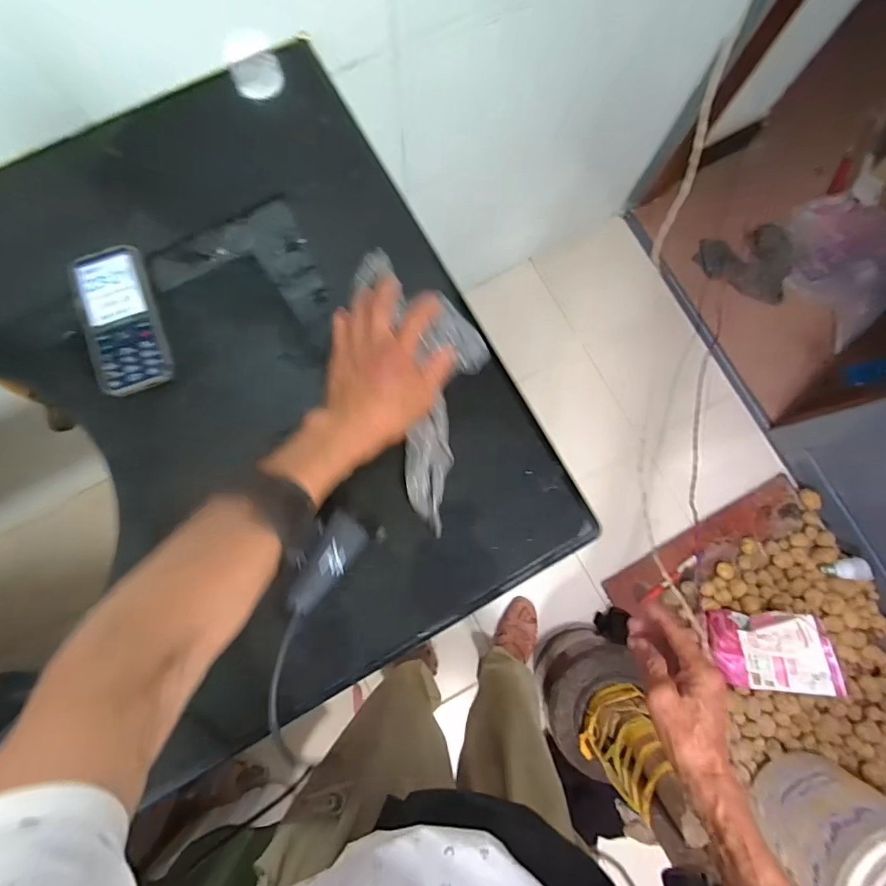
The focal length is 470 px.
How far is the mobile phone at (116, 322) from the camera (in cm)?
41.8
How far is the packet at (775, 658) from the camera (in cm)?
108.9
